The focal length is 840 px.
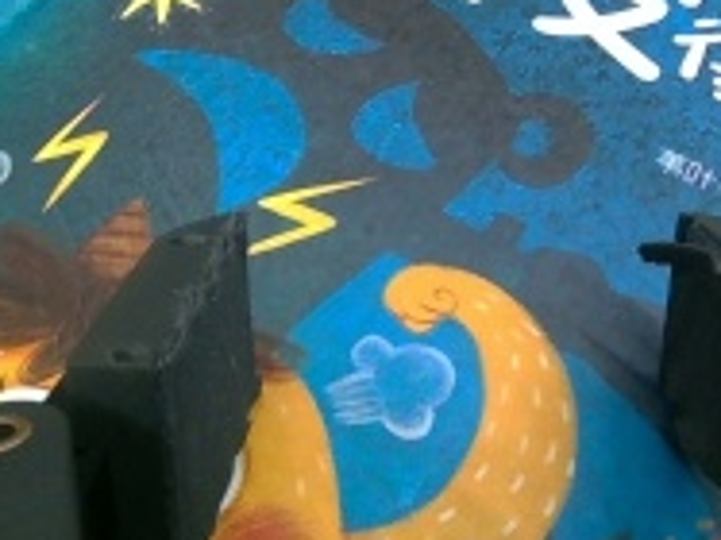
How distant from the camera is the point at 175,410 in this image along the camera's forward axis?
68mm

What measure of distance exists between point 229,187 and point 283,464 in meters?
0.042

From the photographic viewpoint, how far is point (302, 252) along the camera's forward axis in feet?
0.388

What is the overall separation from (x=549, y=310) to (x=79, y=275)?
2.55 inches

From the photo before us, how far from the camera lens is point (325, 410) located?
10.7cm

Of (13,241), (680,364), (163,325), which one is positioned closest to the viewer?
(163,325)

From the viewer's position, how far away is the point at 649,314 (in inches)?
4.41

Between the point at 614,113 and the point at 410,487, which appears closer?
the point at 410,487

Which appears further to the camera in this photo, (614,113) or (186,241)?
(614,113)

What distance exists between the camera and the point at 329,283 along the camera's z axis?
11.6 cm

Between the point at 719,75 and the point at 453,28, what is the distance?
44 mm

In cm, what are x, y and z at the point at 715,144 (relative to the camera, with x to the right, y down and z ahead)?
(5.4, -1.9, 12.4)

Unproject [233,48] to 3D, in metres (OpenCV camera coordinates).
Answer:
(-0.021, -0.036, 0.137)

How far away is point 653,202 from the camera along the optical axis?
0.394 ft

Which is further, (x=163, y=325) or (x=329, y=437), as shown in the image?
(x=329, y=437)

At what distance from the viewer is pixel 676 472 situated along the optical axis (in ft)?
0.334

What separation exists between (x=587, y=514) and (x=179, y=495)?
0.174 feet

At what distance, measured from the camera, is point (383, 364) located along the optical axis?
110 mm

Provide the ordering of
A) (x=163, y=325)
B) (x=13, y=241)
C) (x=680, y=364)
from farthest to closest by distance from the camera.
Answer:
(x=13, y=241) > (x=680, y=364) > (x=163, y=325)

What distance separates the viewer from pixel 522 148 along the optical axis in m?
0.125

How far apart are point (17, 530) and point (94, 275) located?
6.7cm

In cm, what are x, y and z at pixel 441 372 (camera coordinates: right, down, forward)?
(1.1, 1.3, 10.9)

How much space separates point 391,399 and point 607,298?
3.3cm
